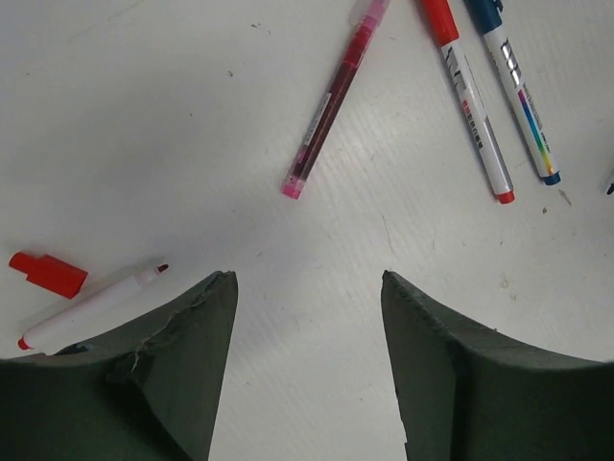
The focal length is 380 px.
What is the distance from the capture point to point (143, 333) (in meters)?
0.083

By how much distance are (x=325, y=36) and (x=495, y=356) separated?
0.186 meters

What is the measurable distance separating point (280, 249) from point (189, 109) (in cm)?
9.1

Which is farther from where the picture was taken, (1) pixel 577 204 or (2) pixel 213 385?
(1) pixel 577 204

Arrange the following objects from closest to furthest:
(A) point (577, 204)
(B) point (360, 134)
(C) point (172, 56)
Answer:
(C) point (172, 56), (B) point (360, 134), (A) point (577, 204)

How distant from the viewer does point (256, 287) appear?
0.727ft

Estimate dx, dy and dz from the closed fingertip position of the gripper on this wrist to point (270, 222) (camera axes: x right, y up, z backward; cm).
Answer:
(-2.1, 2.5, -6.6)

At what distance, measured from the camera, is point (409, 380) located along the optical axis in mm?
105

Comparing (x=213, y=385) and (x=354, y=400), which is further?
(x=354, y=400)

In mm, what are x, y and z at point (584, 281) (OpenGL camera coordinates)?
(193, -33, -259)

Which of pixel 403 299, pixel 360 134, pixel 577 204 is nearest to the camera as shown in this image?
pixel 403 299

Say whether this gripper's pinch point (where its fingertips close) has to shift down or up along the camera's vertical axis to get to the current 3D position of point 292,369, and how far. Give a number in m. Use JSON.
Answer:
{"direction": "down", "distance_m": 0.067}

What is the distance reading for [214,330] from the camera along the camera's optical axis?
0.116 meters

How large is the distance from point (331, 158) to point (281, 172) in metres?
0.029

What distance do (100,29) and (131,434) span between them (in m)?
0.193

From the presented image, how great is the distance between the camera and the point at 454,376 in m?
0.072

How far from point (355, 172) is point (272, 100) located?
0.200 feet

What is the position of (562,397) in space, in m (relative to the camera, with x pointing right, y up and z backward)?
(0.031, -0.020, -0.046)

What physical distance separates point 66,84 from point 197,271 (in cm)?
11.5

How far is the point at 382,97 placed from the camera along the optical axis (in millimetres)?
211

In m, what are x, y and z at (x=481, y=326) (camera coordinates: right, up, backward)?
(0.042, -0.022, -0.091)

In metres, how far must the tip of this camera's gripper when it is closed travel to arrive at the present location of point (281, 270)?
0.074

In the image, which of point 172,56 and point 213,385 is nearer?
point 213,385

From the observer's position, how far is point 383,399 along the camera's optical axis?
0.252 meters

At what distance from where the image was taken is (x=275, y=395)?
0.238m

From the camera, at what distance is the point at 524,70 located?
0.221 metres

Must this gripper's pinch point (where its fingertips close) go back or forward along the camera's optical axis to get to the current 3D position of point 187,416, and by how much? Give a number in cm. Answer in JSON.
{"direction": "back", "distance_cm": 5.6}
